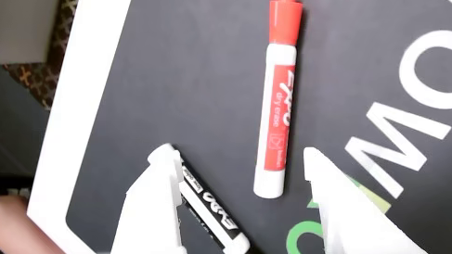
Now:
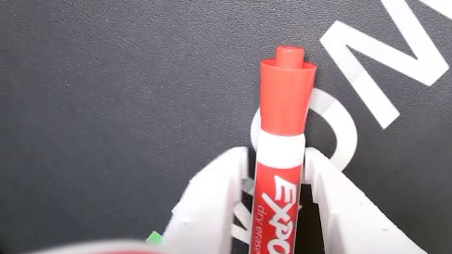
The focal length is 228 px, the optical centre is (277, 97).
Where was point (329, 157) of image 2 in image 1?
out of view
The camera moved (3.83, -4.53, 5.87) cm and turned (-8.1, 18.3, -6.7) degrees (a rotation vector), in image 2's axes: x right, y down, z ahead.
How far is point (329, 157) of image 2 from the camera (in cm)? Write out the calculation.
In image 1: out of view, so can't triangulate
Depth ≈ 11.2 cm
